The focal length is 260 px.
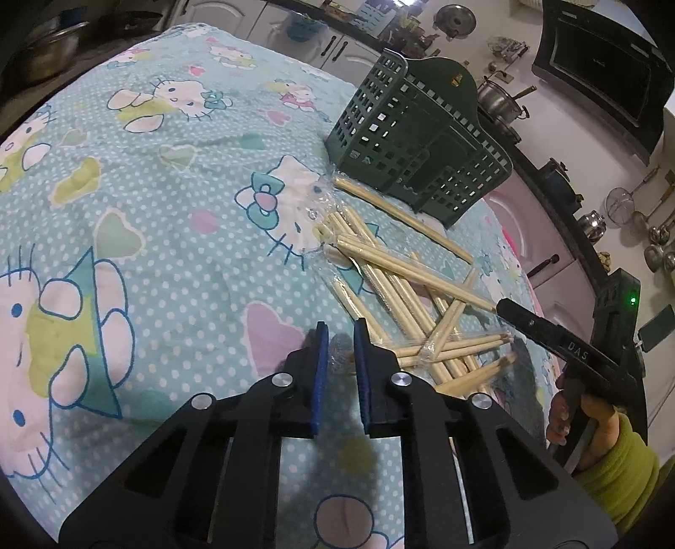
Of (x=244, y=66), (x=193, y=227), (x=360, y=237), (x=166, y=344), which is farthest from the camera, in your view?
(x=244, y=66)

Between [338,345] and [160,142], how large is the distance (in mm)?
174

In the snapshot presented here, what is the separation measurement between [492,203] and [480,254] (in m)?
0.449

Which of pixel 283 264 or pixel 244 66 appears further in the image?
pixel 244 66

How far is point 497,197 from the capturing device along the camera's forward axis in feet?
2.079

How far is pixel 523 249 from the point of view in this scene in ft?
1.792

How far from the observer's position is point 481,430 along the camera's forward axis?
0.173 ft

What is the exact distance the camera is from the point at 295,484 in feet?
0.256

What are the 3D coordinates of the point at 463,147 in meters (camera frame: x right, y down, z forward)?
(0.119, -0.115, 0.206)

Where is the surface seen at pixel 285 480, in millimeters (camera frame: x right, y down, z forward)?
(-20, 84, 77)

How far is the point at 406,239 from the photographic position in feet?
0.727

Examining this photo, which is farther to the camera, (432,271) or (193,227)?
(432,271)

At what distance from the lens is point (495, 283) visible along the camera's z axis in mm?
301

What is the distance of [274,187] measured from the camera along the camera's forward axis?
167 millimetres

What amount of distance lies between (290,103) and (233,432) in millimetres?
323

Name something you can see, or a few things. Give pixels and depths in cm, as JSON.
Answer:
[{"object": "table", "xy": [168, 203], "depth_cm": 11.6}]

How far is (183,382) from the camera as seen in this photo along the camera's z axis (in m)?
0.080

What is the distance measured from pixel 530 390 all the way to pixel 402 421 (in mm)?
279
